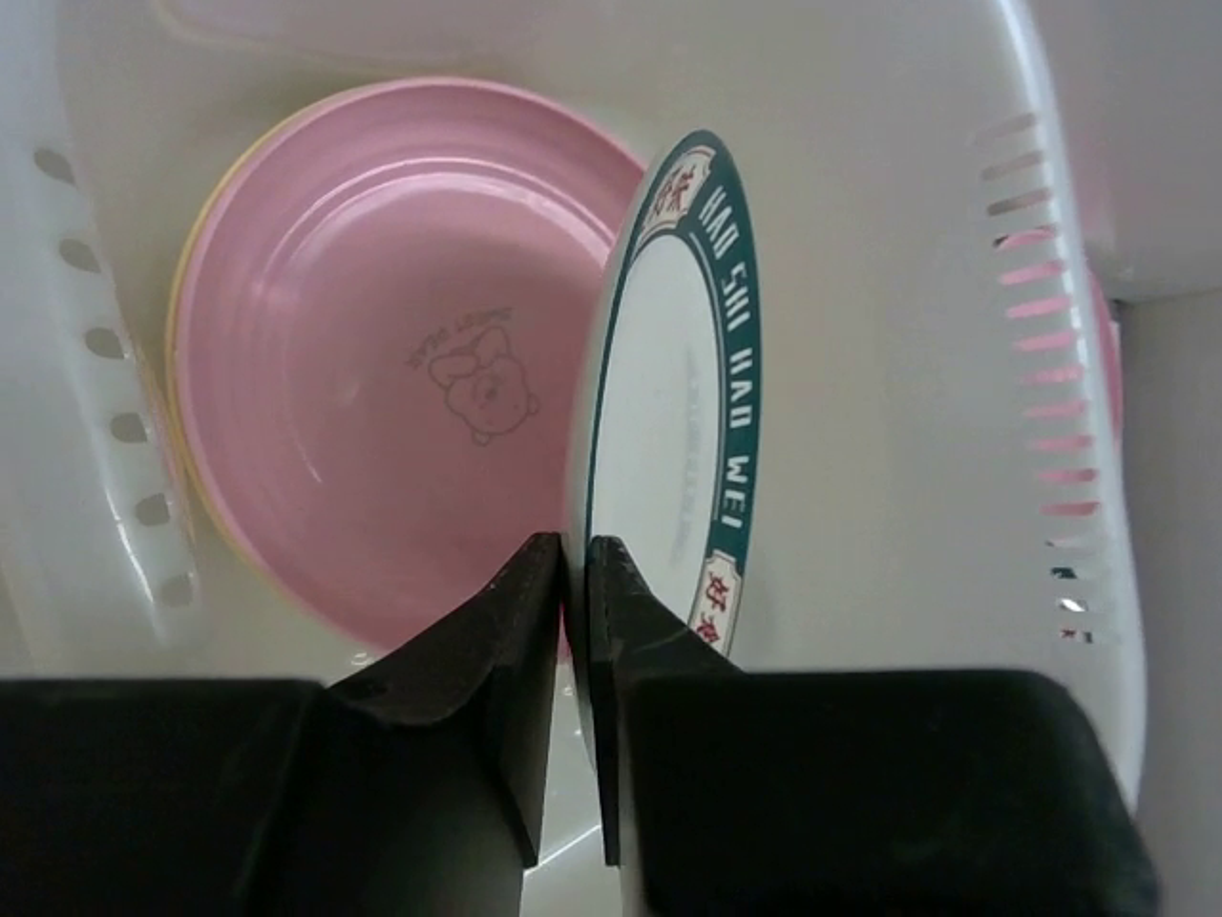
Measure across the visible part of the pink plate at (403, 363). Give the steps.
True size ≈ 16.7 cm
Opposite edges: (320, 615), (442, 83)
Size in the image = sqrt((442 - 320)^2 + (615 - 83)^2) = 546 px
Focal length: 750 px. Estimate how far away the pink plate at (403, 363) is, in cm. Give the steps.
Distance = focal length * true size / size in the image = 750 * 16.7 / 546 = 22.9 cm
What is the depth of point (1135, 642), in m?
0.255
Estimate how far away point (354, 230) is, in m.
0.240
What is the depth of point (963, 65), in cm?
23.3
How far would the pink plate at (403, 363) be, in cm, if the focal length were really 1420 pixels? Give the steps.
Distance = focal length * true size / size in the image = 1420 * 16.7 / 546 = 43.4 cm
